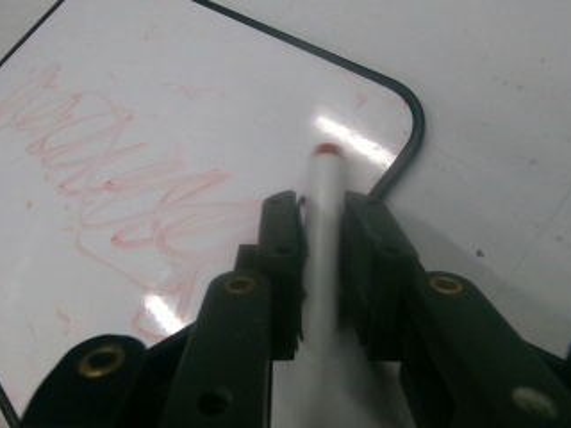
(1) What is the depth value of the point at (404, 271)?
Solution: 7.3 cm
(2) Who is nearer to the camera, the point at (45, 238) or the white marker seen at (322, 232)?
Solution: the white marker seen at (322, 232)
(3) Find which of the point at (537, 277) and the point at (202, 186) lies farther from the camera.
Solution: the point at (202, 186)
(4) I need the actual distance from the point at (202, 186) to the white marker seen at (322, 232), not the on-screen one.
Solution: 5.5 cm
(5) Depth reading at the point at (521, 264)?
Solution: 9.8 cm
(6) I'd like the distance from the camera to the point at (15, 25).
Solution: 21.3 cm
